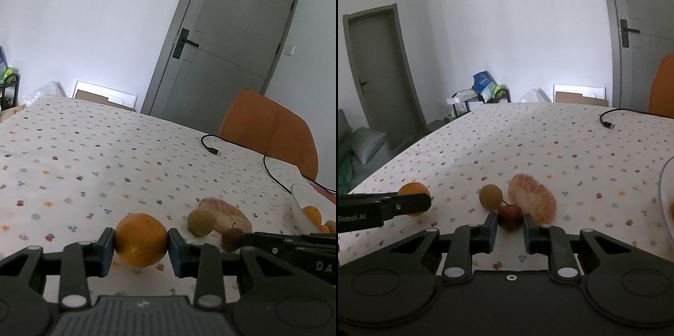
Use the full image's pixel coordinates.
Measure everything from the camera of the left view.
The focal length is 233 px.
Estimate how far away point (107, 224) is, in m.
0.19
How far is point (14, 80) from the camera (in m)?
1.39
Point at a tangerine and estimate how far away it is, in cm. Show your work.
Position in the image: (140, 239)
Edges: (140, 213), (140, 268)
Size in the image = 268 - 213 = 55 px
Real size ≈ 3.4 cm
Distance from the camera = focal length * real size / size in the image = 233 * 3.4 / 55 = 14.4 cm
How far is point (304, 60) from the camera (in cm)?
111.2
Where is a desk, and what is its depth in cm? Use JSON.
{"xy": [51, 164], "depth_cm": 23.9}
